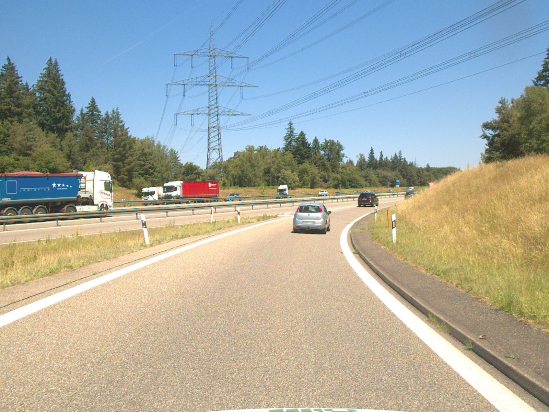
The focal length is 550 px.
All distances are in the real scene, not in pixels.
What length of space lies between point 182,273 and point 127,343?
20.2ft

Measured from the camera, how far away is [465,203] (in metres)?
23.6

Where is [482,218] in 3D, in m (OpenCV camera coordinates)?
(7.50, 0.44, 19.79)

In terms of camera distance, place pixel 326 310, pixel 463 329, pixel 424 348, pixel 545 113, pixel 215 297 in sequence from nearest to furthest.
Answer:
pixel 424 348, pixel 463 329, pixel 326 310, pixel 215 297, pixel 545 113

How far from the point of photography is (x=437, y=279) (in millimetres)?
10955

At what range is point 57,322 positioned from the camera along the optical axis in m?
7.05

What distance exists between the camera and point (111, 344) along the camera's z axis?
608cm

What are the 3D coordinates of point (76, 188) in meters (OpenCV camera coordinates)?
(-16.14, -1.36, 45.41)

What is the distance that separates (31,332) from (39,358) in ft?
3.79

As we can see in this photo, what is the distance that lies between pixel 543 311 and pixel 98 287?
7164mm

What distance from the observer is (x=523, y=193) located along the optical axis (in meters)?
18.6

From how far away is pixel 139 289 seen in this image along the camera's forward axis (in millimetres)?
9962

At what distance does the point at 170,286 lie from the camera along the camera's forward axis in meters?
10.4

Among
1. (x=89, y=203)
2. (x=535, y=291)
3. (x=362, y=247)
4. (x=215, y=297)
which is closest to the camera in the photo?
(x=535, y=291)

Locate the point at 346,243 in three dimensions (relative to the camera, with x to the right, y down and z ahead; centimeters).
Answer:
(300, 149, 2294)

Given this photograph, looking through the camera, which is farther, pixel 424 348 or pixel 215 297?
pixel 215 297

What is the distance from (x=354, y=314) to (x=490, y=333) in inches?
85.2

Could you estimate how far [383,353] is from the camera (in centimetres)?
605

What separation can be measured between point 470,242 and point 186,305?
10504 millimetres

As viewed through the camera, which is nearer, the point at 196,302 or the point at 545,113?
the point at 196,302

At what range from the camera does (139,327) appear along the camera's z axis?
6.99m

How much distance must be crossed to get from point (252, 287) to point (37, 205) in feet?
116

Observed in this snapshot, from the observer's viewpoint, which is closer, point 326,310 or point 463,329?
point 463,329
